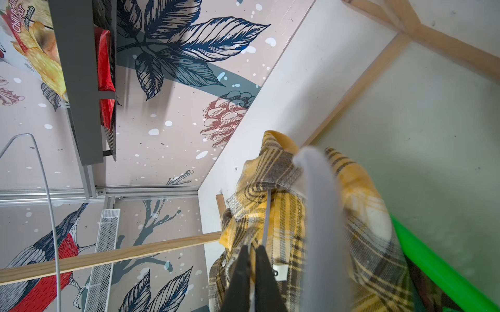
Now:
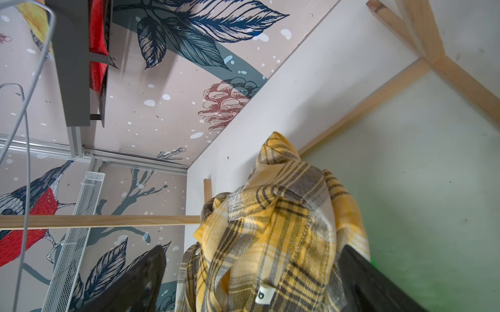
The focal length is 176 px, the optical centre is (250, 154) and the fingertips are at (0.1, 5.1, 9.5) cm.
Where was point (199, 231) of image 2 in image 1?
[223, 236]
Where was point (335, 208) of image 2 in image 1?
[342, 178]
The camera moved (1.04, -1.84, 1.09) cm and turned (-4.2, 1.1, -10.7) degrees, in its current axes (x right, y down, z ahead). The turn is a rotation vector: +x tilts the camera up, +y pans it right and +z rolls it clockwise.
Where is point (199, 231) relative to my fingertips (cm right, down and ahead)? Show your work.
Same point in image 1: (223, 236)
Lens distortion: small
Without the rotation = (223, 236) rotated by (4.2, -1.1, 10.7) degrees = (207, 215)
Parallax in y = 215 − 231 = -16 px
Pixels from centre = 215 − 154 = 61 px
Depth = (focal length × move down − pixels from centre × move ahead) / parallax = (176 × (-1.84) − 61 × 1.09) / (-16) = (-323.84 − 66.49) / (-16) = -390.33 / (-16) = 24.4 cm
Right of the camera ≈ -7.2 cm
Down from the camera ≈ 10.0 cm
From the fingertips = (right, down, depth) − fingertips = (-7.2, 10.0, 24.4) − (0.1, 5.1, 9.5) = (-7.3, 4.9, 14.9) cm
Between the fingers? no
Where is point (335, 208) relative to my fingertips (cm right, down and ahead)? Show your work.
Same point in image 1: (342, 178)
Lens distortion: small, but non-square pixels can throw off triangulation
Estimated depth ≈ 15.2 cm
Right of the camera ≈ 7.3 cm
Down from the camera ≈ 4.4 cm
From the fingertips = (right, down, depth) − fingertips = (7.3, 4.4, 15.2) − (0.1, 5.1, 9.5) = (7.2, -0.7, 5.7) cm
Between the fingers? no
